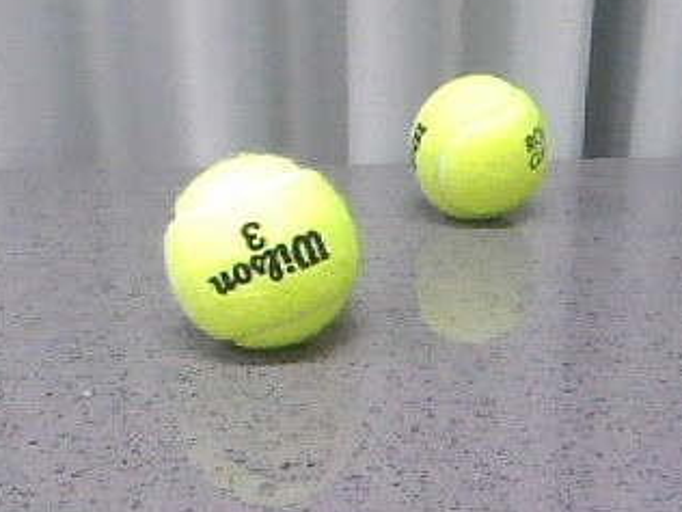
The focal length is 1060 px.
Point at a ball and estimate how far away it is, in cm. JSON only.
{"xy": [262, 243], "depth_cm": 34.6}
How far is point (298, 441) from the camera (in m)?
0.319
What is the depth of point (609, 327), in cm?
39.8
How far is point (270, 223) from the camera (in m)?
0.347
